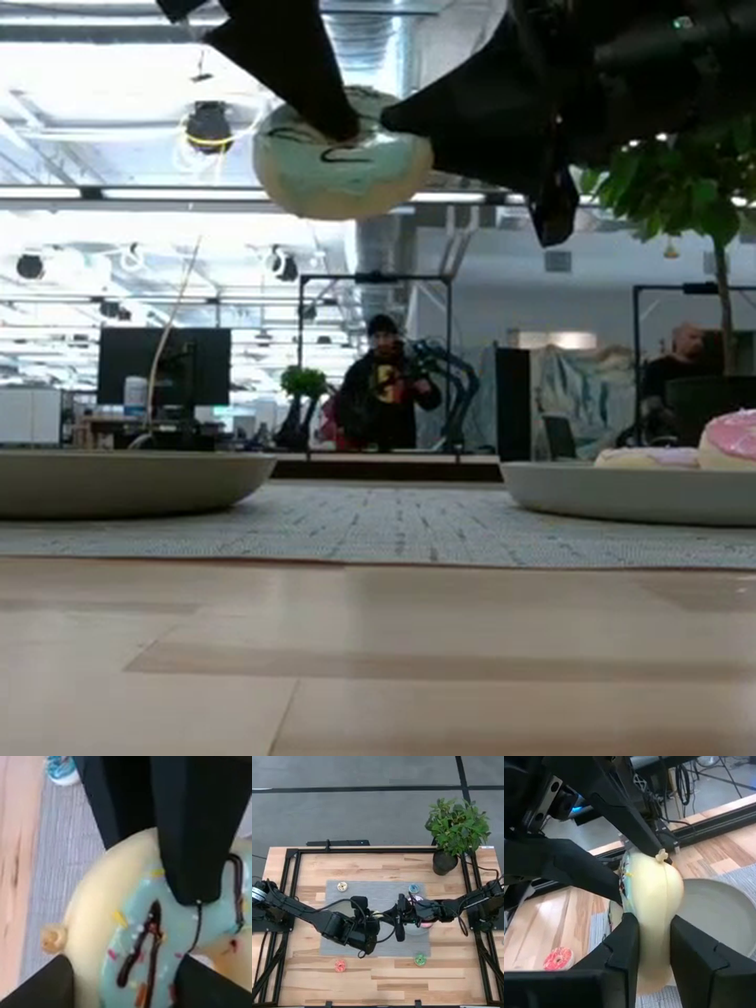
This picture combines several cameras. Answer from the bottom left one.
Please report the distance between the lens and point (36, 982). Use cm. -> Maybe 8.5 cm.
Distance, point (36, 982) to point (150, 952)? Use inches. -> ~1.0 in
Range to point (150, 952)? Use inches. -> I'd say 3.6 in.
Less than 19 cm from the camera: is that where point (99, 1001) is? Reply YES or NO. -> YES
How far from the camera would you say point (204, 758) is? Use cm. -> It's about 9.0 cm away.
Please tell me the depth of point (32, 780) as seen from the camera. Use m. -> The camera is 0.431 m from point (32, 780).
